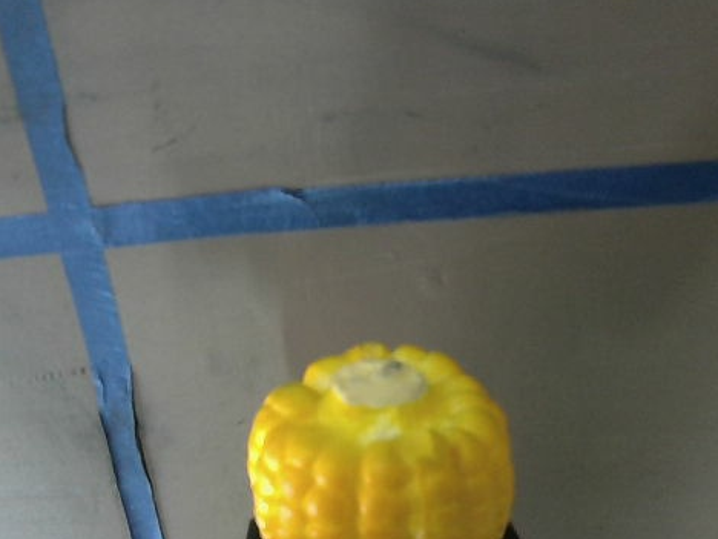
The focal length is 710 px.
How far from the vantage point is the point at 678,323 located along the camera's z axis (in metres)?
0.179

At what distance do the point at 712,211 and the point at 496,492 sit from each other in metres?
0.086

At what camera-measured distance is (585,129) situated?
0.515 ft

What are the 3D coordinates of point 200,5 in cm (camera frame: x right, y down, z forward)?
(-3.2, -5.2, 14.2)

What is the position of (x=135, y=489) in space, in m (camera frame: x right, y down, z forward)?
(-0.062, 0.061, 0.192)

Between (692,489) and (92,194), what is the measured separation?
0.585 ft

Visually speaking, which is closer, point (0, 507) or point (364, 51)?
point (364, 51)

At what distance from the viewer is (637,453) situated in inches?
7.70

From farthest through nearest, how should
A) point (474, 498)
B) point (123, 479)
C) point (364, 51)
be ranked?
point (123, 479) → point (364, 51) → point (474, 498)

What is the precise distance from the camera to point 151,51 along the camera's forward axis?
0.145 metres

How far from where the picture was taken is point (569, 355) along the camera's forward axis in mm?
181

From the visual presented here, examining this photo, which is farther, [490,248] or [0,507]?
[0,507]

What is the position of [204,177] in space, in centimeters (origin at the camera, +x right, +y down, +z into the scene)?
(-3.4, -2.0, 15.6)

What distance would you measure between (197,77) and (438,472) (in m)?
0.092

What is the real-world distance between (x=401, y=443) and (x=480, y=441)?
1.5 centimetres

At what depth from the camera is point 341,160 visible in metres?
0.157

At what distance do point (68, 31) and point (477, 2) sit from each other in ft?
0.270

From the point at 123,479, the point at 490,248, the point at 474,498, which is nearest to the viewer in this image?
the point at 474,498

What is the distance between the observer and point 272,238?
0.535 ft

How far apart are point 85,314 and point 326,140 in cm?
7.2

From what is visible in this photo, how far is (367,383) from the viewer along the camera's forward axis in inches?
5.17

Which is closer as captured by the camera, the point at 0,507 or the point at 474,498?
the point at 474,498

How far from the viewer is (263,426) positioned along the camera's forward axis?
132 mm
